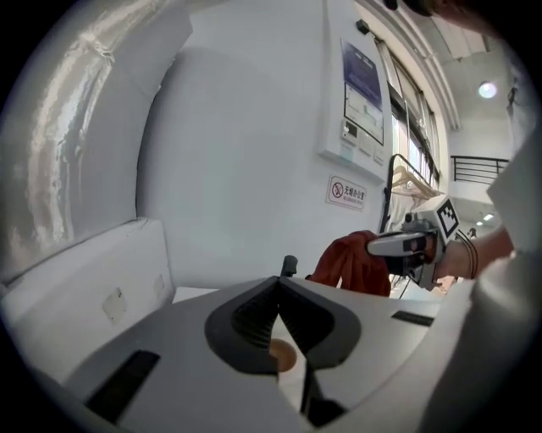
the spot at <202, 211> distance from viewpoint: 36.7 centimeters
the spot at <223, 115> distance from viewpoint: 32.7 centimeters
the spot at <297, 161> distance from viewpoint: 43.3 centimeters
